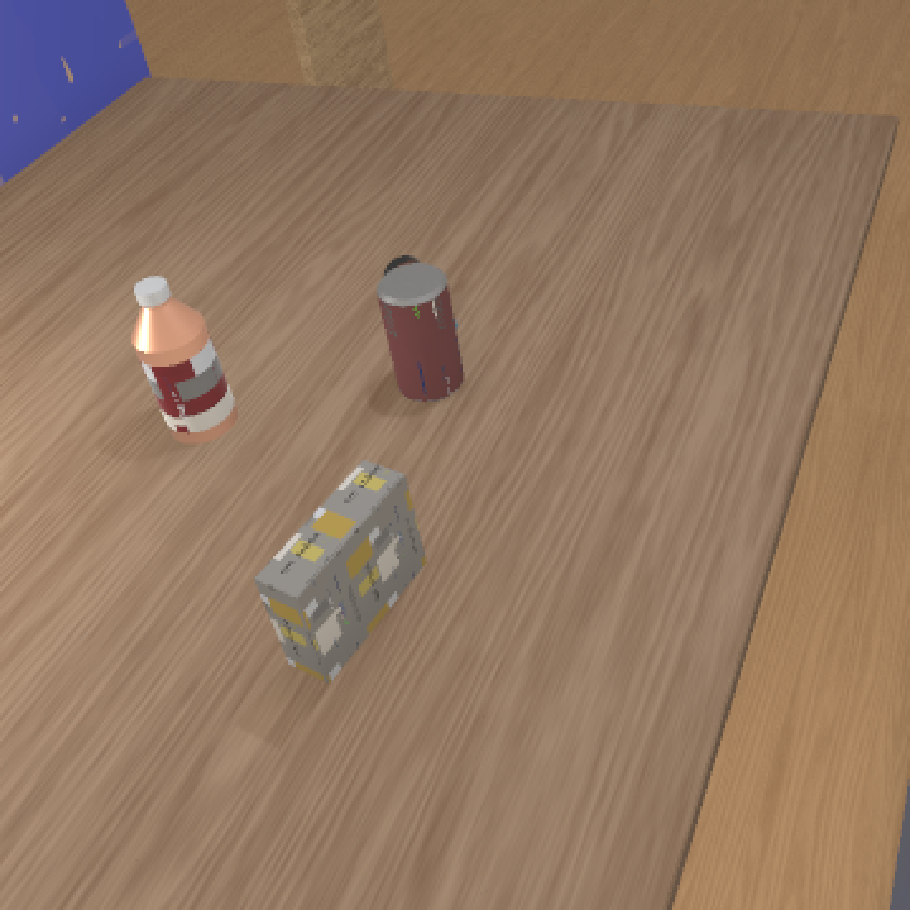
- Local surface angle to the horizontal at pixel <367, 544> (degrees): 90
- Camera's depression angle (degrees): 42
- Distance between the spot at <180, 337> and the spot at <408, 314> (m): 0.208
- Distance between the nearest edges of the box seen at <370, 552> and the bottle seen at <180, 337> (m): 0.242
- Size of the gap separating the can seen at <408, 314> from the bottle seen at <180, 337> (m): 0.164
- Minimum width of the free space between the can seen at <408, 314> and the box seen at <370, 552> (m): 0.184
